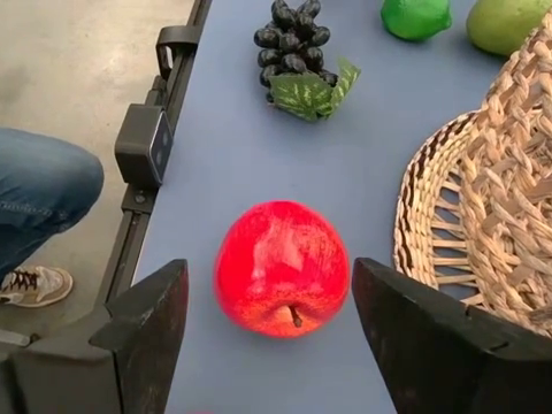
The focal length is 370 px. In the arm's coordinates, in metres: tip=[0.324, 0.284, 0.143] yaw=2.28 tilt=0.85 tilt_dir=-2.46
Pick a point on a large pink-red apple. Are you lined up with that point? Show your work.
Large pink-red apple: at (282, 269)
Spot straight below the gripper: (242, 345)
Offset right in the image ≈ 0.016 m
Offset up in the image ≈ 0.027 m
Image right, in the arm's axes = (cos(yaw), sin(yaw)) = (cos(2.28), sin(2.28)) = (-0.651, 0.759)
Image up, in the arm's axes = (-sin(yaw), cos(yaw)) = (-0.759, -0.651)
Move = offset right × image right + offset up × image up = 0.016 × (-0.651, 0.759) + 0.027 × (-0.759, -0.651) = (-0.031, -0.005) m
Target = tip + move = (0.324, 0.284) + (-0.031, -0.005) = (0.293, 0.279) m
Length of the move = √((-0.031)² + (-0.005)²) = 0.031 m
Lined up (within 0.02 m)? 0.031 ≥ 0.02, so no
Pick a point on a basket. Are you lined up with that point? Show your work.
Basket: at (499, 208)
Spot straight below the gripper: (242, 345)
Offset right in the image ≈ 0.131 m
Offset up in the image ≈ 0.055 m
Image right, in the arm's axes = (cos(yaw), sin(yaw)) = (cos(2.28), sin(2.28)) = (-0.651, 0.759)
Image up, in the arm's axes = (-sin(yaw), cos(yaw)) = (-0.759, -0.651)
Move = offset right × image right + offset up × image up = 0.131 × (-0.651, 0.759) + 0.055 × (-0.759, -0.651) = (-0.127, 0.064) m
Target = tip + move = (0.324, 0.284) + (-0.127, 0.064) = (0.197, 0.348) m
Length of the move = √((-0.127)² + 0.064²) = 0.142 m
Lined up (within 0.02 m)? 0.142 ≥ 0.02, so no
